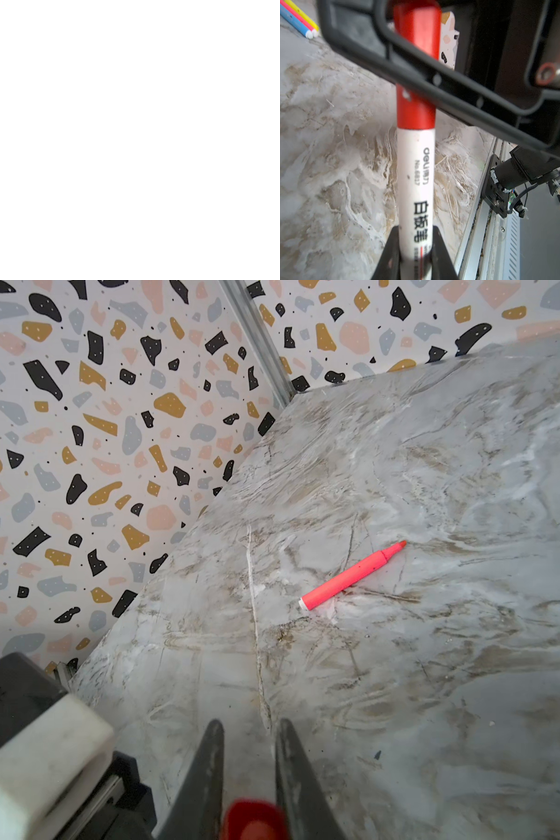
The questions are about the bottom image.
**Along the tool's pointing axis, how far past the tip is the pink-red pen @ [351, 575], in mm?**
220mm

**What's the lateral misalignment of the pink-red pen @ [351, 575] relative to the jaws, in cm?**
right by 10.9cm

